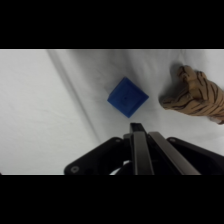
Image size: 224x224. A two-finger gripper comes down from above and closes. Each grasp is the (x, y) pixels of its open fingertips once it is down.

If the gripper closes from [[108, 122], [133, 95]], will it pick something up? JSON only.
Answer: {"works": false, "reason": "finger_hits_object"}

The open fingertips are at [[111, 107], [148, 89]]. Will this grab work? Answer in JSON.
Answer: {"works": true}

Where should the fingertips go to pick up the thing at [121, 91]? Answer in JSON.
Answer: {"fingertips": [[112, 84], [140, 107]]}

